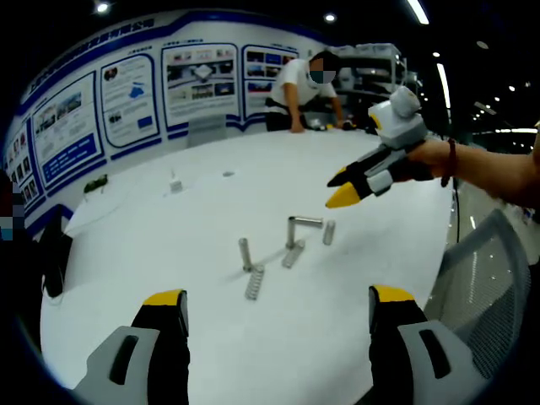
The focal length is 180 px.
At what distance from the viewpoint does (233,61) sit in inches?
65.43

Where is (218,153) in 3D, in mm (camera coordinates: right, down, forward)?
(-264, -255, 794)

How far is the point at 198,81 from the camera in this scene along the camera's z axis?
1588 mm

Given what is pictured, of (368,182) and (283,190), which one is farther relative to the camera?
(283,190)

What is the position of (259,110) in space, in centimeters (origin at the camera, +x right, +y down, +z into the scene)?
(-21.3, -135.0, 225.7)

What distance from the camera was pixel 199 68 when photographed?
4.916 ft

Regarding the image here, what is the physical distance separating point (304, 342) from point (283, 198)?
0.318m

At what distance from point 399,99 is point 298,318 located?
0.966 feet

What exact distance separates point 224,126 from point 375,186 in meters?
1.691

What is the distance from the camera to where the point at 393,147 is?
19.2 centimetres

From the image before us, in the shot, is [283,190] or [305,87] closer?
[283,190]

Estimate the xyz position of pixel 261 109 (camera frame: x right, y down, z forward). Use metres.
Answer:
(-0.190, -1.381, 2.260)

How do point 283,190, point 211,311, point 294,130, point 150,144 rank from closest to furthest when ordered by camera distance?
point 211,311 < point 283,190 < point 294,130 < point 150,144

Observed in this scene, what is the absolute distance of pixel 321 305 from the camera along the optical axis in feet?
0.659

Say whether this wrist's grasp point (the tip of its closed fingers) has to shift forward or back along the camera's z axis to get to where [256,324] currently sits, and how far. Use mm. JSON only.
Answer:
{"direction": "forward", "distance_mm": 67}

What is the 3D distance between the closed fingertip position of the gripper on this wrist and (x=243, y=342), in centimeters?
11.5

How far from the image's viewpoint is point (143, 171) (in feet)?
2.200

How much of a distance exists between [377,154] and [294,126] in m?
1.057

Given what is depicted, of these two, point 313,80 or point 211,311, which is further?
point 313,80

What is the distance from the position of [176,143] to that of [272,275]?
2.156m

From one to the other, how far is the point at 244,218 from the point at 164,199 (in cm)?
26.4

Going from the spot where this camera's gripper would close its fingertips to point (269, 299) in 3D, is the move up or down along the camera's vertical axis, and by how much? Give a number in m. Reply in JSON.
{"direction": "down", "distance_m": 0.064}

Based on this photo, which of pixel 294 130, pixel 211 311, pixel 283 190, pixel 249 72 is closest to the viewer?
pixel 211 311

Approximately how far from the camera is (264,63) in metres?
1.891

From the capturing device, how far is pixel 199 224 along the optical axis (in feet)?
1.148

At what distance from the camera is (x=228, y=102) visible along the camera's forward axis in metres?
1.949

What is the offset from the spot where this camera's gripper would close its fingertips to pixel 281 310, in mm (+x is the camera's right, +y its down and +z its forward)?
(5, 72, 84)
